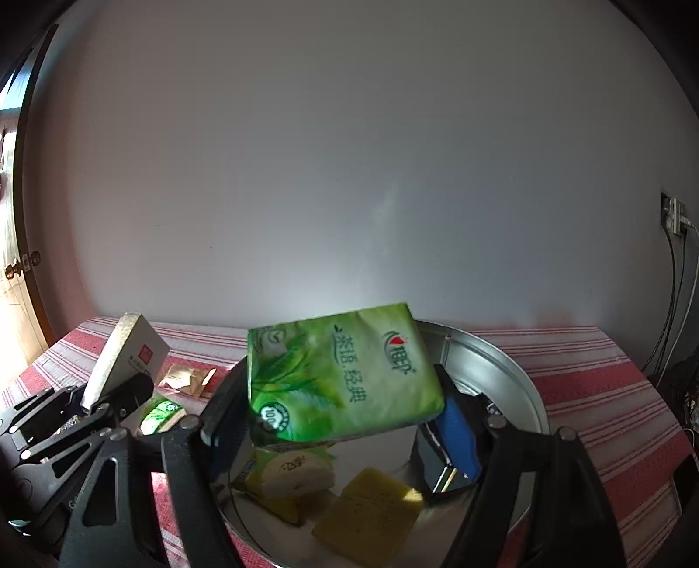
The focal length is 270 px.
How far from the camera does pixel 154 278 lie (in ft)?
1.360

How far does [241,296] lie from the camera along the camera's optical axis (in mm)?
401

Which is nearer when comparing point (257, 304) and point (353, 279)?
point (353, 279)

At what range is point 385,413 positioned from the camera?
0.080 m

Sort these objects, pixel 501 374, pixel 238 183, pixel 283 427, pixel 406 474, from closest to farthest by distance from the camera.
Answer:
1. pixel 283 427
2. pixel 406 474
3. pixel 501 374
4. pixel 238 183

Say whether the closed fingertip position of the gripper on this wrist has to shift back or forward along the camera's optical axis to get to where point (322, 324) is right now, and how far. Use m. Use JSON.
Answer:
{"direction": "back", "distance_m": 0.029}

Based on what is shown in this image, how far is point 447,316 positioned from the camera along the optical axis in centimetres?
36.9

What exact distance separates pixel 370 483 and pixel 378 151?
0.339m

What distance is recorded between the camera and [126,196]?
35.5 centimetres

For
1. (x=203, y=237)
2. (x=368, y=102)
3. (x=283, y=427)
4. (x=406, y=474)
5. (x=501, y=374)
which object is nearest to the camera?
(x=283, y=427)

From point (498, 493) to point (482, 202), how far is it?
34.0cm

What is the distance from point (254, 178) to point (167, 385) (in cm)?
29.1

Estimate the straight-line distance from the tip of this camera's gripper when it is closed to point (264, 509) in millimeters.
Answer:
126

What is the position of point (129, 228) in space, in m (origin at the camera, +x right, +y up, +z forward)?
(-0.408, 0.134, 0.381)

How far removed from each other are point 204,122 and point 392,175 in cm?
28.9

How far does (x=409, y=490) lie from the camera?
0.453ft

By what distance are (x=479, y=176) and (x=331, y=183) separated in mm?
193

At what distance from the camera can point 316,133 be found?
291mm

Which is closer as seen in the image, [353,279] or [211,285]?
[353,279]

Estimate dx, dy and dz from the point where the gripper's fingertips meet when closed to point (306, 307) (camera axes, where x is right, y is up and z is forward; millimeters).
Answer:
(-53, 23, 264)

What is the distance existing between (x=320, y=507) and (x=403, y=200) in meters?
0.329

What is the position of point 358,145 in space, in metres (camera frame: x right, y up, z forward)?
(0.021, 0.190, 0.293)

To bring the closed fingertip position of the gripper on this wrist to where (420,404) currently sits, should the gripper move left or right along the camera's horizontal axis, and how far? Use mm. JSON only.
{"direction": "right", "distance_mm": 25}

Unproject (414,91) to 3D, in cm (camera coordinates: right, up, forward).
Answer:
(9.2, 25.9, 25.1)

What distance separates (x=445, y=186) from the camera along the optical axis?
298 mm

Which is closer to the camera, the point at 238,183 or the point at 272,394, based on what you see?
the point at 272,394

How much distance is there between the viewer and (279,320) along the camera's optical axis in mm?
409
